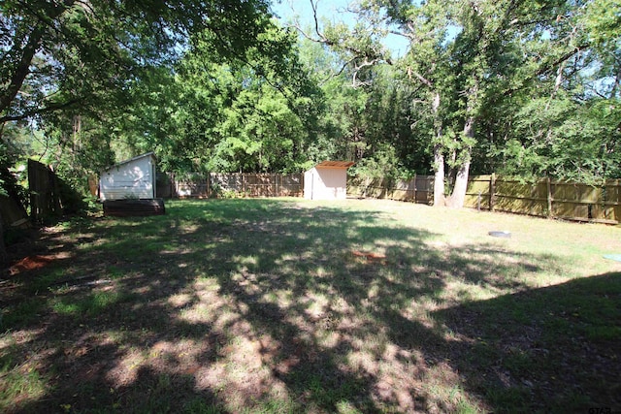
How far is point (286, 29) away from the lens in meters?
7.02

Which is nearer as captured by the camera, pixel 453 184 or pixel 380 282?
pixel 380 282

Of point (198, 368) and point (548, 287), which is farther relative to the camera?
point (548, 287)

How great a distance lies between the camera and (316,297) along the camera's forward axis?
3740 mm

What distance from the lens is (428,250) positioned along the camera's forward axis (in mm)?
6125

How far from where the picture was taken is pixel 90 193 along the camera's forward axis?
11.1m

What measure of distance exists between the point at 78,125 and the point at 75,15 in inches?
315

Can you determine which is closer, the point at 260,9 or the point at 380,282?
the point at 380,282

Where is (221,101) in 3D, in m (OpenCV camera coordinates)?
(-2.07, -2.47, 7.23)

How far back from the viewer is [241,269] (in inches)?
186

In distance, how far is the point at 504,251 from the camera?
6.12 meters

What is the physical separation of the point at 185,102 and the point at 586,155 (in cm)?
1285

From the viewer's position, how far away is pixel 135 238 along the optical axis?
656cm

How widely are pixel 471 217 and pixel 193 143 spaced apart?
14.4m

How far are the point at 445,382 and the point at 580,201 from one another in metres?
11.6

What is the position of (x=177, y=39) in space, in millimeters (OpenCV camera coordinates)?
(-2622, -3298, 6090)

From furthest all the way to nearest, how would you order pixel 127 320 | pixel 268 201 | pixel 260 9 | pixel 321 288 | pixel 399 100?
pixel 399 100 → pixel 268 201 → pixel 260 9 → pixel 321 288 → pixel 127 320

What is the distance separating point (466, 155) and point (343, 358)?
14399 millimetres

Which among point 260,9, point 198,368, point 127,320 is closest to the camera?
point 198,368

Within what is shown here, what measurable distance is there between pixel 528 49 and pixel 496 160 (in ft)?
22.6

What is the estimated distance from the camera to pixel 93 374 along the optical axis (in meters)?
2.23

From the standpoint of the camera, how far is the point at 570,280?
14.0 ft

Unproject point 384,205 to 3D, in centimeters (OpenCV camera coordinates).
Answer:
(396, -10, 1652)
